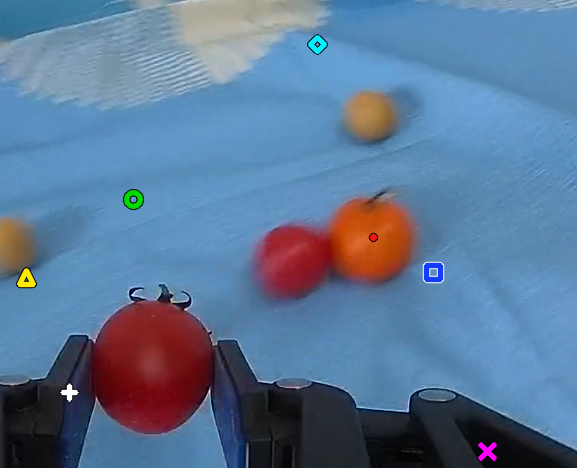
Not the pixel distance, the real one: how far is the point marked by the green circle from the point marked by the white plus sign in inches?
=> Around 9 inches.
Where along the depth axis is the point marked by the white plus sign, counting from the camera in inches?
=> Around 4 inches.
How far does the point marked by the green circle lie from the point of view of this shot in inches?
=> Around 12 inches.
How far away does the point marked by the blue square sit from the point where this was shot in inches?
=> Around 10 inches.
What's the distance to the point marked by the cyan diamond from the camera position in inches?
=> Around 16 inches.
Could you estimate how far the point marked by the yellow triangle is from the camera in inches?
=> Around 11 inches.
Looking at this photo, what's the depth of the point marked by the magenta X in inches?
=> Around 3 inches.
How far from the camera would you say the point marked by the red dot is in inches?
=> Around 10 inches.
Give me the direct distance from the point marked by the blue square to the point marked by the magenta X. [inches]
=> Around 7 inches.
